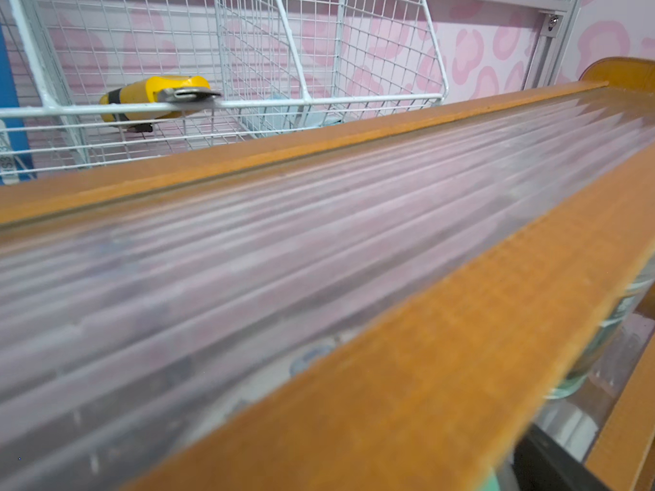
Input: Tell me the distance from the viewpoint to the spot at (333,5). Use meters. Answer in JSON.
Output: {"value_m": 0.316}
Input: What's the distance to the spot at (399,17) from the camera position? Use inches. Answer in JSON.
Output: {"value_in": 14.0}
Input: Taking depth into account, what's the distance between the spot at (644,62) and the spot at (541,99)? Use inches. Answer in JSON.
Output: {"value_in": 4.6}
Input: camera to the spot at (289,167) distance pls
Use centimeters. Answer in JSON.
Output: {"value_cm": 9.5}
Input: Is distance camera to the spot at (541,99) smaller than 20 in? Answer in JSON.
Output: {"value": true}
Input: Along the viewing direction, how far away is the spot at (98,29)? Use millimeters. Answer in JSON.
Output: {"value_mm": 247}
